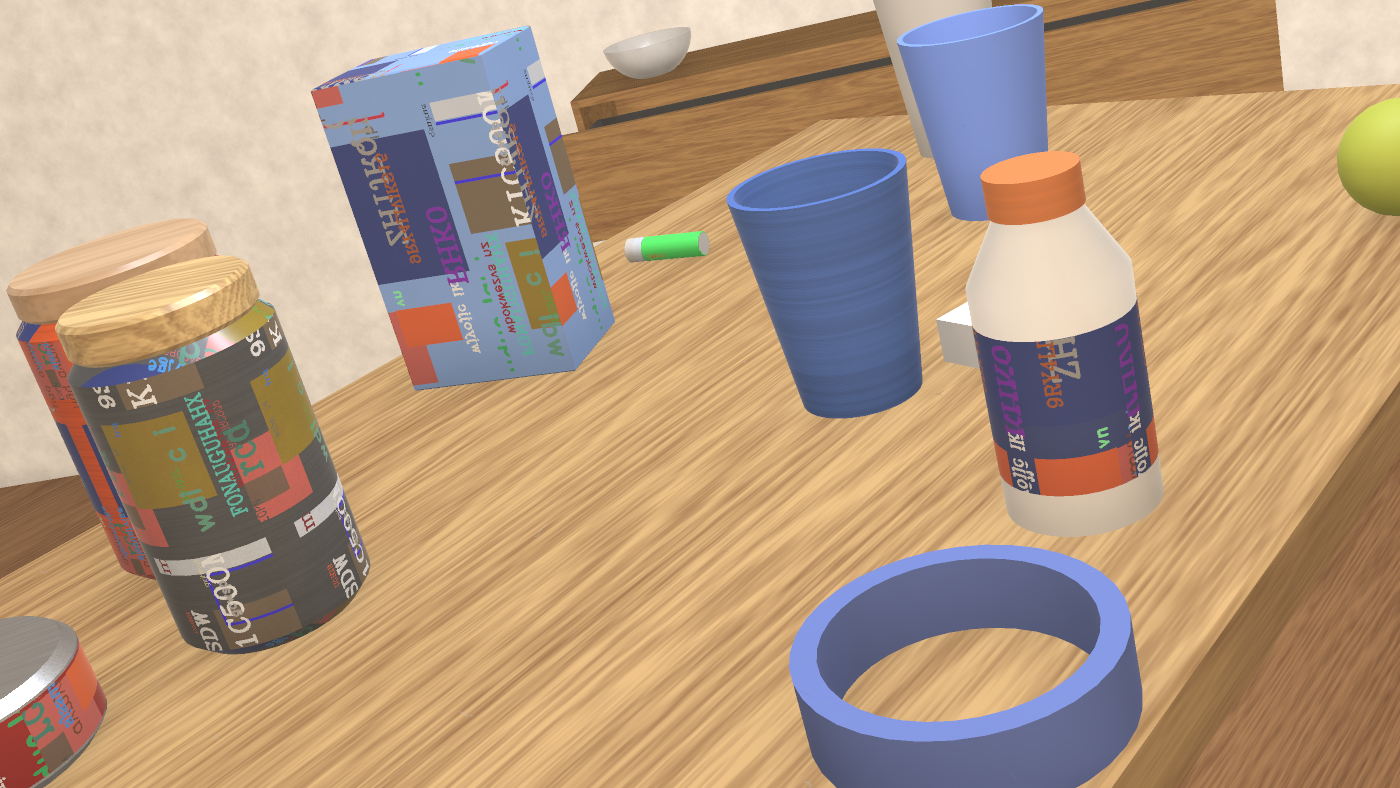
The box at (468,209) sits 70.0 centimetres from the camera.
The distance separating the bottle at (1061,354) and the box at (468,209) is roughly 34.6 centimetres.
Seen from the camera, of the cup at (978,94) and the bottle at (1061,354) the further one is the cup.
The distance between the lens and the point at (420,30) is 286.7 centimetres.
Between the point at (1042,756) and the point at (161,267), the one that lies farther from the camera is the point at (161,267).
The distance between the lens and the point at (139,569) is 60.7 centimetres.
